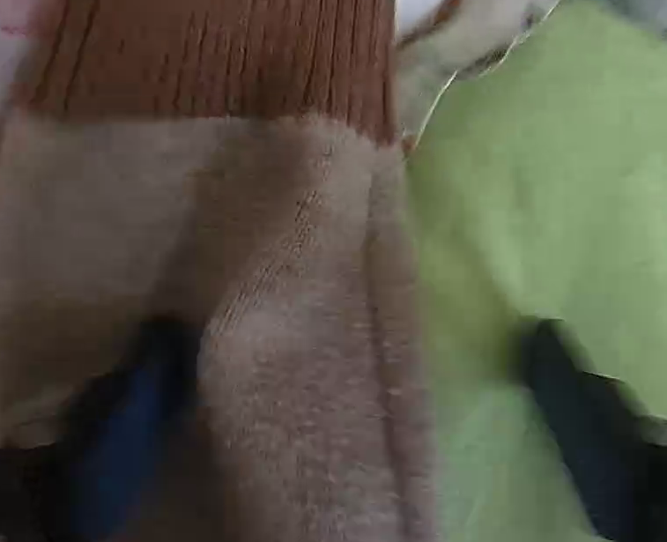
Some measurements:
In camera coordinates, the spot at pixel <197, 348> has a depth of 0.10 m.
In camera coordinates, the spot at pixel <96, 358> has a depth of 0.10 m.
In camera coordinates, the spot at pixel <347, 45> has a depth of 0.11 m.
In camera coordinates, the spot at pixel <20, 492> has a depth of 0.06 m.
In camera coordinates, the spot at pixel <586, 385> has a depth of 0.09 m.
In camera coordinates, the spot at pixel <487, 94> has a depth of 0.14 m.
